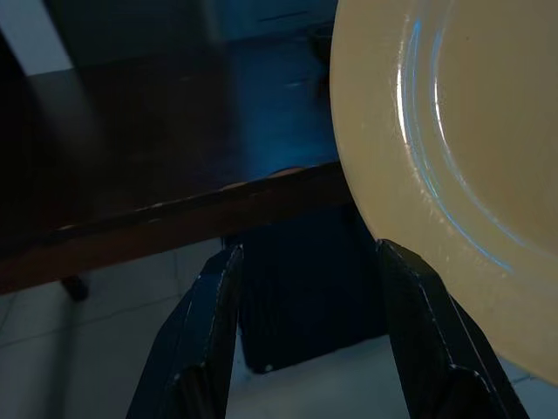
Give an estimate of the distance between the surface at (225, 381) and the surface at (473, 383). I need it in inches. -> 2.0in
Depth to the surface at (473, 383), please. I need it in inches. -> 2.6in
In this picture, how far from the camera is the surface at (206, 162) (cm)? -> 34.3cm
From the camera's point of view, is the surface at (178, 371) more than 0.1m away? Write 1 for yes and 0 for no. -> 0
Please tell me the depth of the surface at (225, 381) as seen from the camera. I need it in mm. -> 81mm
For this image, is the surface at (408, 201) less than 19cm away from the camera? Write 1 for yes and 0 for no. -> 1
